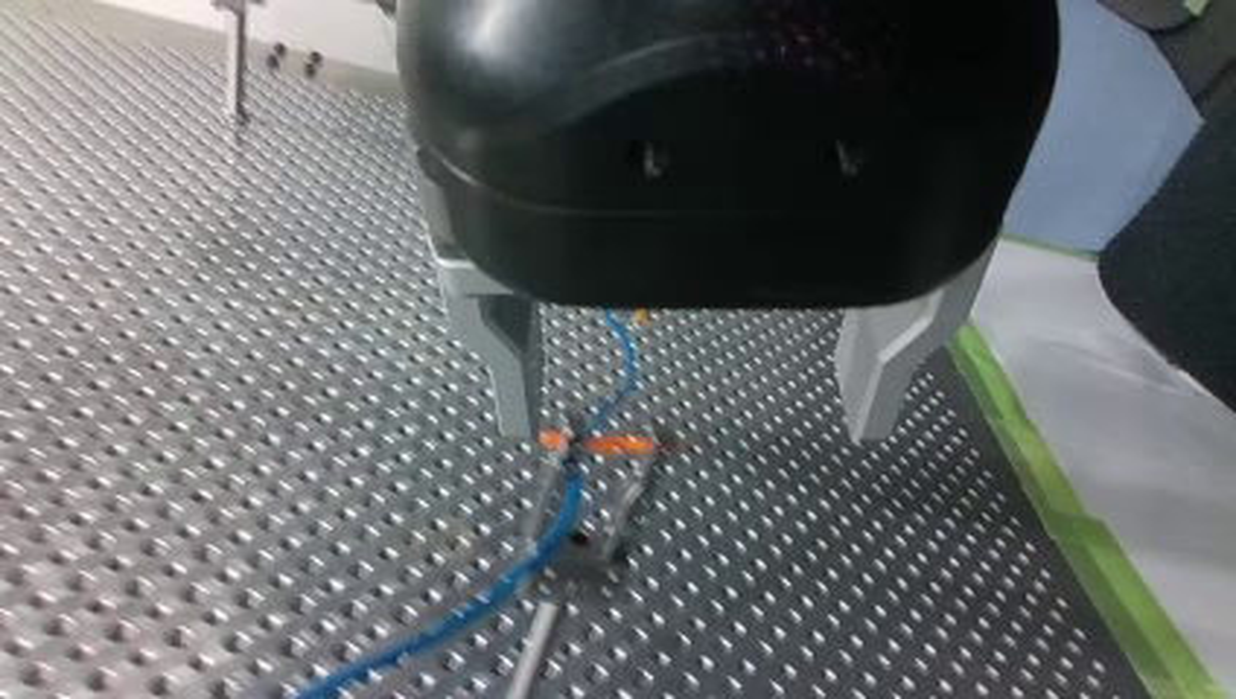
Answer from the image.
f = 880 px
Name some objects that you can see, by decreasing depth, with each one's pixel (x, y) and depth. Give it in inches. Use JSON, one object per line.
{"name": "metal post", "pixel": [231, 85], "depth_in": 25.1}
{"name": "green tape", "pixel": [1161, 659], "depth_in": 18.7}
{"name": "metal post", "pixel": [546, 615], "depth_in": 10.8}

